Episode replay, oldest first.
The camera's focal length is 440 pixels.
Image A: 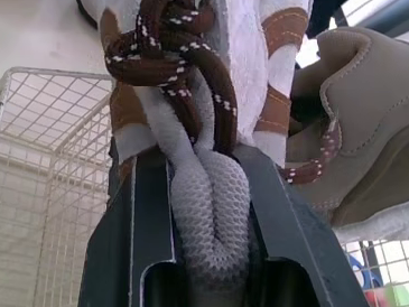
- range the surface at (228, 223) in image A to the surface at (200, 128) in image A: 0.02 metres
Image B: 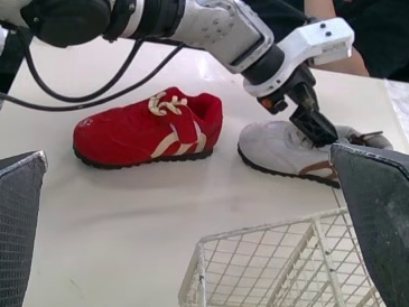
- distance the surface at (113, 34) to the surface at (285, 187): 0.26 metres
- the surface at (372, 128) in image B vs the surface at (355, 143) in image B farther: The surface at (372, 128) in image B
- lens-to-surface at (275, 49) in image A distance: 0.11 metres
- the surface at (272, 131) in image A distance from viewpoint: 0.11 metres
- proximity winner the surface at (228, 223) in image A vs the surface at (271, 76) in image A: The surface at (228, 223) in image A
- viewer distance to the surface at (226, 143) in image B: 0.53 metres
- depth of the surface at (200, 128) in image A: 0.07 metres
